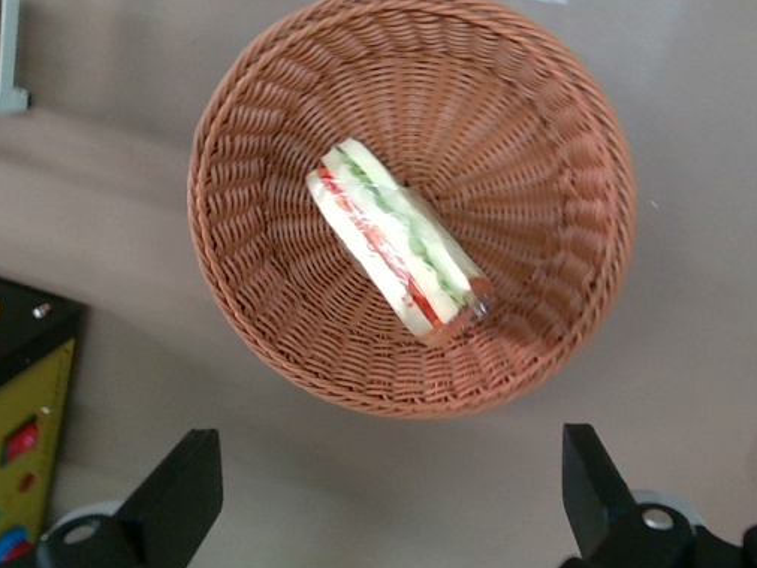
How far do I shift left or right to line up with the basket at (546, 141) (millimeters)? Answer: Right by 95 millimeters.
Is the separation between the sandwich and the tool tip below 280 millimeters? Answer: Yep.
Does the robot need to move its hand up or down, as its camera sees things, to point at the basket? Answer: Up.
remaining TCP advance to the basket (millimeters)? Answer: 259 millimeters.
